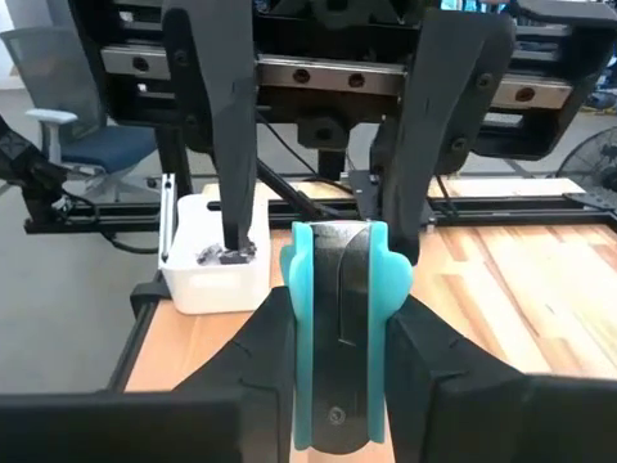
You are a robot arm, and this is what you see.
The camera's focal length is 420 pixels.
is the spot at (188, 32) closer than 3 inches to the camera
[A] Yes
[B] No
[B]
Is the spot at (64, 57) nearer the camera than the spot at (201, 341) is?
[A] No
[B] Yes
[A]
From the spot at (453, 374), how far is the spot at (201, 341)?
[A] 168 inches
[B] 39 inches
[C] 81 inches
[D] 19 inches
[D]
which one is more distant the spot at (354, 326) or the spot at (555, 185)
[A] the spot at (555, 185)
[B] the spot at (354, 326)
[A]
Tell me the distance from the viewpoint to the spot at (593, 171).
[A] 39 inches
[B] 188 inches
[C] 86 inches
[C]
